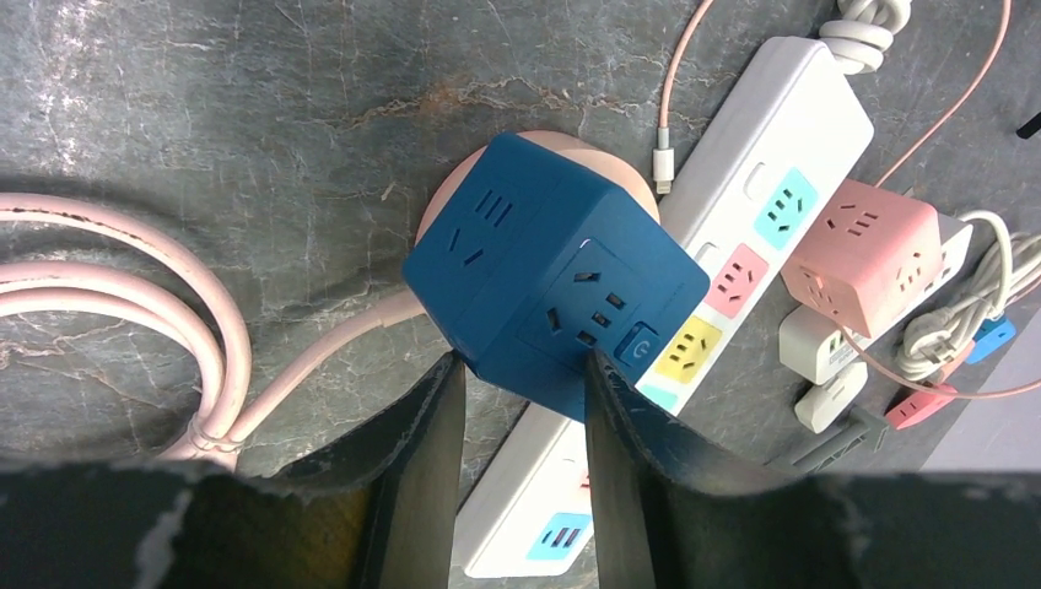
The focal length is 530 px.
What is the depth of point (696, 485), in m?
0.061
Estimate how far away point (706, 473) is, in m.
0.069
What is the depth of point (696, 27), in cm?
22.0
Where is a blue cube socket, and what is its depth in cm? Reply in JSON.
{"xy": [548, 273], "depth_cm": 12.5}
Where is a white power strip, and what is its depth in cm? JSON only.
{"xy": [782, 146], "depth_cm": 23.6}
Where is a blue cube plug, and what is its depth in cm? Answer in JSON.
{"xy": [996, 334], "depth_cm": 53.1}
